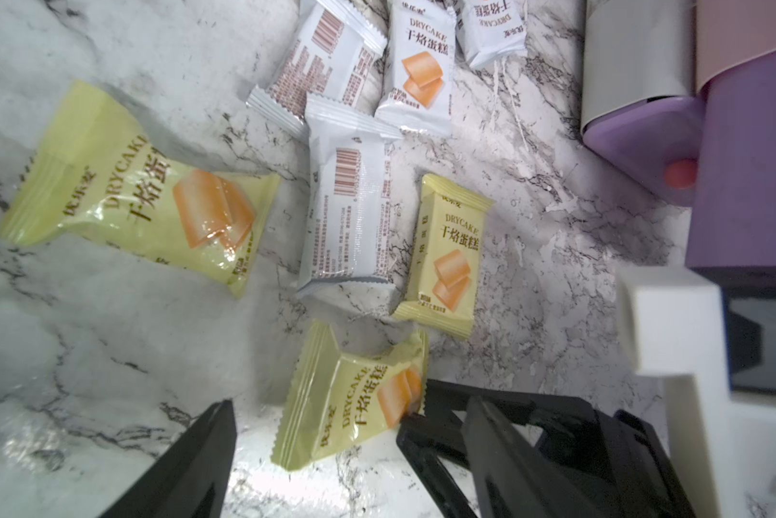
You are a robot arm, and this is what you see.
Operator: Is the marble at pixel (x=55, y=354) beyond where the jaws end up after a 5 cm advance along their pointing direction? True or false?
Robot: false
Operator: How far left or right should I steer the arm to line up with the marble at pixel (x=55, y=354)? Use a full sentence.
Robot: The sideways correction needed to align the end effector with the marble at pixel (x=55, y=354) is 10.3 cm to the left.
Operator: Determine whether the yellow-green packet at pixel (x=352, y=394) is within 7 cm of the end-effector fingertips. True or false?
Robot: true
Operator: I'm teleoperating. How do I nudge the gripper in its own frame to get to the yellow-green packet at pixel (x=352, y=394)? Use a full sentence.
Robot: The hand-frame displacement from the fingertips to the yellow-green packet at pixel (x=352, y=394) is 0.3 cm to the right, 2.1 cm down and 2.4 cm forward.
